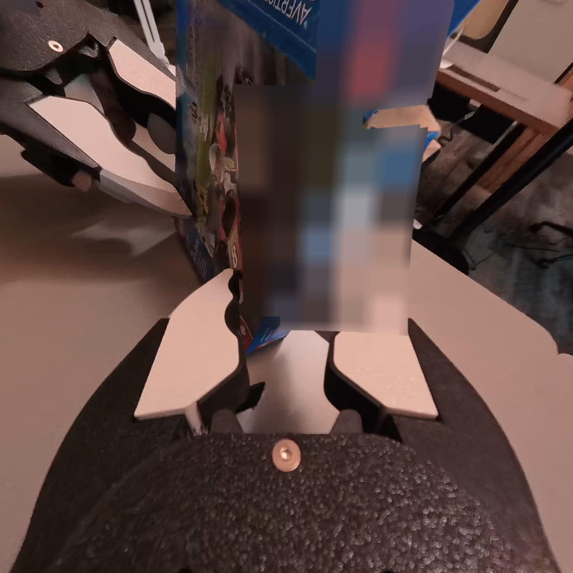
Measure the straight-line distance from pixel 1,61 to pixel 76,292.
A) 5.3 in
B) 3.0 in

A

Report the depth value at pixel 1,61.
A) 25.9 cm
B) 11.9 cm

B

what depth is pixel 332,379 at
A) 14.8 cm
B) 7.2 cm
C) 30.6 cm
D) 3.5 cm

B

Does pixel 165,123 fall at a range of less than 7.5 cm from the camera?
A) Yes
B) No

B

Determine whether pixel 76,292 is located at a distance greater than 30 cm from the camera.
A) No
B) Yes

A

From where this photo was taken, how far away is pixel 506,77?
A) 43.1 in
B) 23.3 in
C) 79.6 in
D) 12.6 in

A

